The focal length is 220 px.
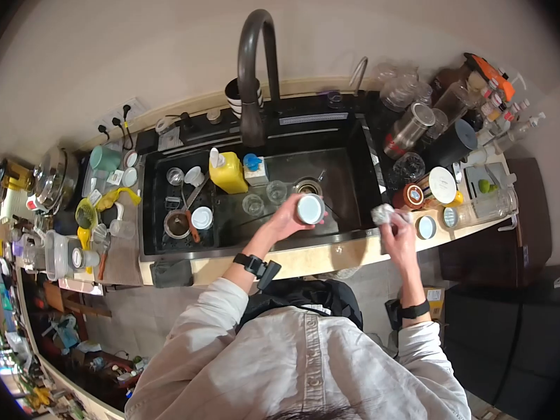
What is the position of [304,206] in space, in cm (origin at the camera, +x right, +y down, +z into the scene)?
(5.5, -0.7, 48.2)

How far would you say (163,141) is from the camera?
593mm

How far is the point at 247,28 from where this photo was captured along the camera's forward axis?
207mm

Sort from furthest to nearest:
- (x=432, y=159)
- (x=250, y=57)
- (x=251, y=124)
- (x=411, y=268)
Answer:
1. (x=432, y=159)
2. (x=411, y=268)
3. (x=251, y=124)
4. (x=250, y=57)

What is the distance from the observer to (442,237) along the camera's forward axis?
0.525 meters

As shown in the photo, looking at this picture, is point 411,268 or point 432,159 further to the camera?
point 432,159

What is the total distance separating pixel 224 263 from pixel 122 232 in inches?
13.78

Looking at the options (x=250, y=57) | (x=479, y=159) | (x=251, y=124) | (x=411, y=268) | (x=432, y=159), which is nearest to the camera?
(x=250, y=57)

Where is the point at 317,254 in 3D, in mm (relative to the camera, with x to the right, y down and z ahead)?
(97, 115, 541)

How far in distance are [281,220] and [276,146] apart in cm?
40.5

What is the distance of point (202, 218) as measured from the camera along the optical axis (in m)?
0.613

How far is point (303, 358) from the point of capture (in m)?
0.265

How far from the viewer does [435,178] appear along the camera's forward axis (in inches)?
18.73

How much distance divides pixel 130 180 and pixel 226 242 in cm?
40.9

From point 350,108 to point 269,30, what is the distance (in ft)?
1.180

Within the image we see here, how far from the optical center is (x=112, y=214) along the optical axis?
533 millimetres

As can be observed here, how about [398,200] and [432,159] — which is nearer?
[432,159]

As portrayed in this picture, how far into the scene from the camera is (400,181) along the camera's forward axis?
1.788ft

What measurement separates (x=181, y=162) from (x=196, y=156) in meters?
0.064

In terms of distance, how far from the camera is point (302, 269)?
53.3 centimetres

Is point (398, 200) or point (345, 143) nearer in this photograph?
point (398, 200)

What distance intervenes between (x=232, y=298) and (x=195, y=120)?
0.496m

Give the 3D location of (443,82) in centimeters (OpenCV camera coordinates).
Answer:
(52.9, -40.7, 45.1)
